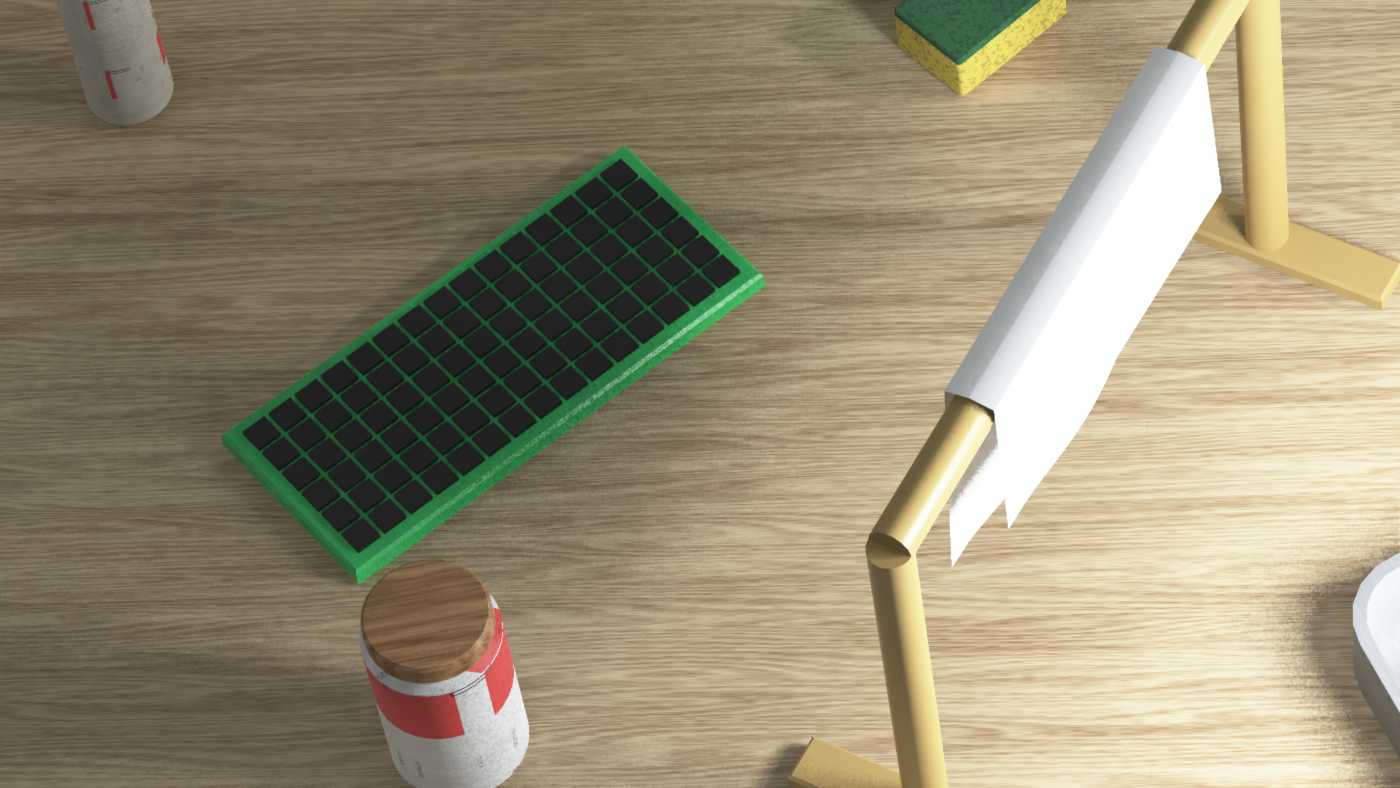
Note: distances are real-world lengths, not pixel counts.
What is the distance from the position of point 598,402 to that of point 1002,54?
0.331m

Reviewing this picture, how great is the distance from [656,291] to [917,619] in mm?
444

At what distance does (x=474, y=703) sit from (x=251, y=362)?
1.142 feet

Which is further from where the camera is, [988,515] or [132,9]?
[132,9]

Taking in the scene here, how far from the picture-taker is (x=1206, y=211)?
3.221m

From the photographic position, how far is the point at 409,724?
3.209 meters

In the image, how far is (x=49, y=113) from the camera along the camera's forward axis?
11.726ft

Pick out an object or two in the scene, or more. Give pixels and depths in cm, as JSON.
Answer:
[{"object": "keyboard", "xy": [492, 363], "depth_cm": 341.6}]

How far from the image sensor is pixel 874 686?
10.786 ft

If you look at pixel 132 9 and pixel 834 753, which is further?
pixel 132 9

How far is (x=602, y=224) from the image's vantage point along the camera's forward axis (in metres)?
3.463

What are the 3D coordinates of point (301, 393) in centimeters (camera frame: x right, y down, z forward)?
(-23.0, 0.0, 341.9)

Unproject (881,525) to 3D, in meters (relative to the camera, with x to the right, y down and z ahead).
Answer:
(0.092, 0.067, 3.002)

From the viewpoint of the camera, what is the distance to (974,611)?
330.8cm

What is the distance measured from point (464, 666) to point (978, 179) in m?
0.500

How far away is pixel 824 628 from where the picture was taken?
331.2 cm

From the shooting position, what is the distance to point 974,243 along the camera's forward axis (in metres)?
3.449
